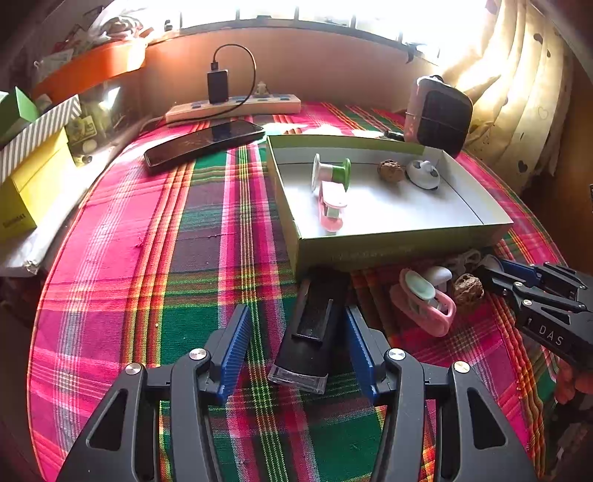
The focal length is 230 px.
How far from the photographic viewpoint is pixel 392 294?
13.8 cm

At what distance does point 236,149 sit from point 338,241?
0.668 feet

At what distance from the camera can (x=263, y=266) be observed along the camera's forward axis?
0.485 feet

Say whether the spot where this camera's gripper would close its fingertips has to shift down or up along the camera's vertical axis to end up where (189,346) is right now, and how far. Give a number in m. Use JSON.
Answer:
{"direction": "down", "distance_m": 0.018}

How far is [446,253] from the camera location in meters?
0.157

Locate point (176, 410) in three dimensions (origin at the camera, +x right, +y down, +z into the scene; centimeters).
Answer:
(-3.5, 4.6, 4.8)

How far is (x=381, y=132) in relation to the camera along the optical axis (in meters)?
0.355

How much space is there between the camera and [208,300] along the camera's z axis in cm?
12.9

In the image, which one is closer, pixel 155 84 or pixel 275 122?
pixel 275 122

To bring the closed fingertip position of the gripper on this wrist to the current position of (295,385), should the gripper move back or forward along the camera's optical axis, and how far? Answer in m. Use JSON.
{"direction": "back", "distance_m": 0.041}

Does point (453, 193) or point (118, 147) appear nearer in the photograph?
point (453, 193)

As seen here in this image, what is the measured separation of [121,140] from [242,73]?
31.1 cm

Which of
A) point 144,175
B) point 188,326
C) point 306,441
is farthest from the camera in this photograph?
point 144,175

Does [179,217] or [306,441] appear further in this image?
[179,217]

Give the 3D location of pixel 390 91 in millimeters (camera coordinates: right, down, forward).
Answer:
(254, -434, 464)

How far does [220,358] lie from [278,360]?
3.0cm

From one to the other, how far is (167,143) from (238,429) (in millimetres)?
318

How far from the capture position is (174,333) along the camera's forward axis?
11.3 centimetres

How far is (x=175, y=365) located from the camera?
0.220 ft

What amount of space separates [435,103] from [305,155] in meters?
0.237

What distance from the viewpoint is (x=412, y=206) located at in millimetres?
205

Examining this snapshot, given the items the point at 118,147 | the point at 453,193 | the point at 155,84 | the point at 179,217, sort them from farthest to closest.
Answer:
1. the point at 155,84
2. the point at 118,147
3. the point at 453,193
4. the point at 179,217

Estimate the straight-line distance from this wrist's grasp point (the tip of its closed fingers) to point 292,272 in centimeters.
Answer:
2.6

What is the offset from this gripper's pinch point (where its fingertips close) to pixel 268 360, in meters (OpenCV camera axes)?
(-0.014, 0.022, -0.021)

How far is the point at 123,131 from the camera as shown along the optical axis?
0.334m

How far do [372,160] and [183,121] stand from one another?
332mm

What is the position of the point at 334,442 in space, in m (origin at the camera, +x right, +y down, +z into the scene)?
(0.019, 0.094, 0.083)
